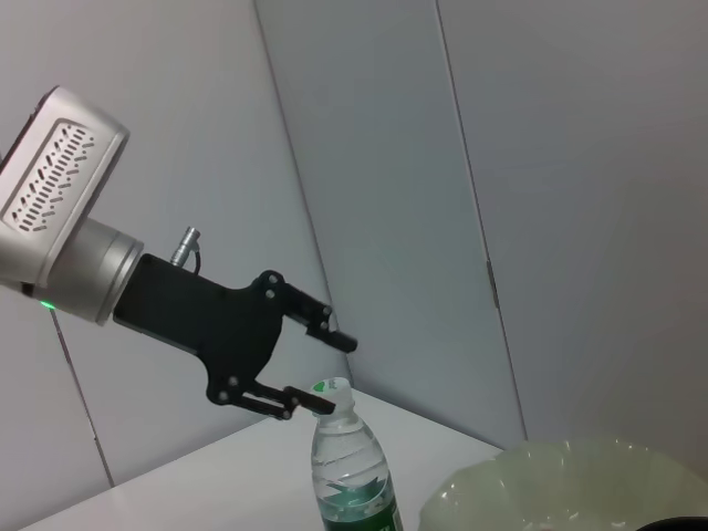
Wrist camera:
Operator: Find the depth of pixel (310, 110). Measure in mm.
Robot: 845 mm, roughly.
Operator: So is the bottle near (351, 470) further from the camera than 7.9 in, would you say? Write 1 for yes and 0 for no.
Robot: 1
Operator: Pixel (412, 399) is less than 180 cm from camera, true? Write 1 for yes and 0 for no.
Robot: 1
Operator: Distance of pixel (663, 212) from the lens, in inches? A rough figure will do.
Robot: About 18 in.
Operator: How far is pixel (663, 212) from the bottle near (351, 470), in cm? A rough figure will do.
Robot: My estimate is 28 cm.
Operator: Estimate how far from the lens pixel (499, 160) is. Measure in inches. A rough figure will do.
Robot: About 22 in from the camera.
